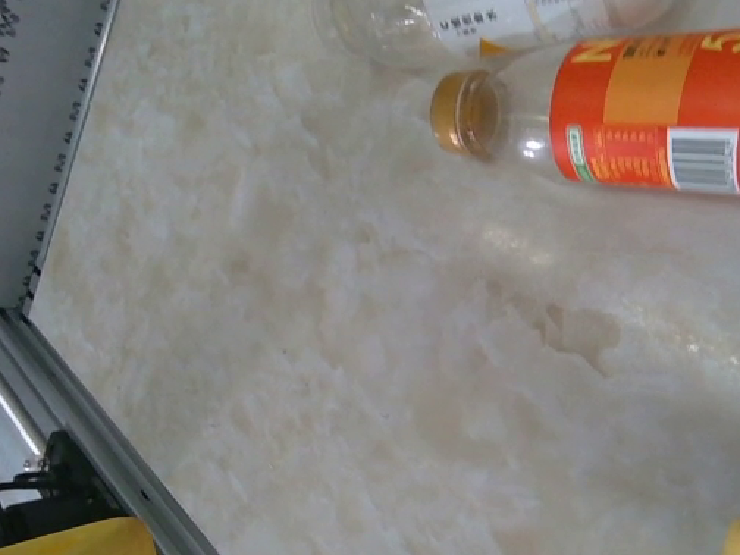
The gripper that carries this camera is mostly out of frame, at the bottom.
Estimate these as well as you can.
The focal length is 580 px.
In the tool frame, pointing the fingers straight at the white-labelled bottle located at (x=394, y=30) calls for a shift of 2.4 centimetres to the left and 8.4 centimetres up.
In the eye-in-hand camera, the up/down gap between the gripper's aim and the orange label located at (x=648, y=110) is 5.3 centimetres up.
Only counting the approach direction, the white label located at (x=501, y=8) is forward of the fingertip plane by 22.5 centimetres.
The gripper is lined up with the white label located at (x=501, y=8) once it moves 3.0 centimetres to the right and 9.0 centimetres up.
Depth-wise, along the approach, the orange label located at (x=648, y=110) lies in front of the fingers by 15.3 centimetres.
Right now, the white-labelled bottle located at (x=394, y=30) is 33.5 centimetres from the gripper tips.
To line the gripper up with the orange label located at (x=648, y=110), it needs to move 7.7 centimetres to the right.
